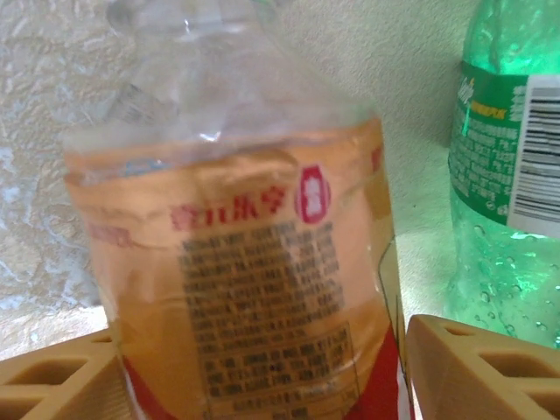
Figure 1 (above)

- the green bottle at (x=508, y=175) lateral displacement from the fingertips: 4.6 cm to the right.
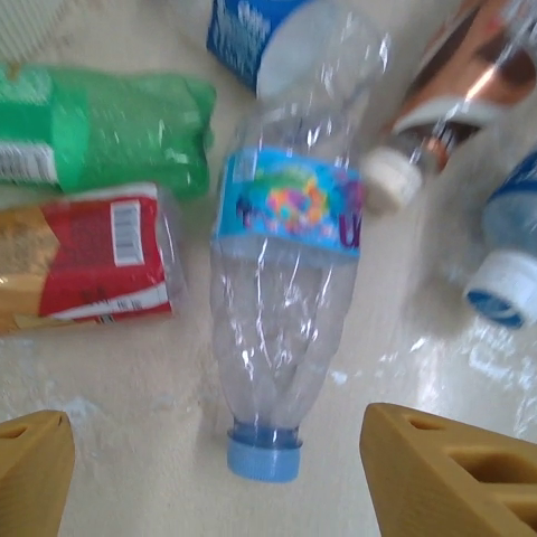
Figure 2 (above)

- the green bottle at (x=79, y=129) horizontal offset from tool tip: 5.8 cm to the left.
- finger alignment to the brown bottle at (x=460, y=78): 11.6 cm to the right / 6.2 cm up.
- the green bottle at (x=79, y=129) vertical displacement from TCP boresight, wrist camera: 4.2 cm up.
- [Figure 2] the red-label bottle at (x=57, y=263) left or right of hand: Left.
